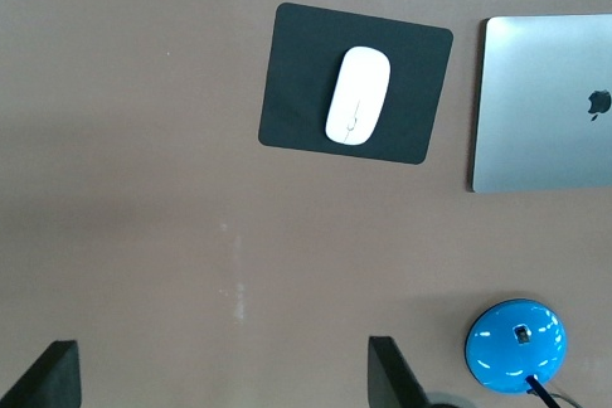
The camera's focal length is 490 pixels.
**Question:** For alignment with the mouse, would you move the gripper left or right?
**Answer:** right

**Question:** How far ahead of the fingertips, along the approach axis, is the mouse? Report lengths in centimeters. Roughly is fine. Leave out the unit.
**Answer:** 40

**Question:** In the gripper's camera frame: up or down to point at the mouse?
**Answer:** up

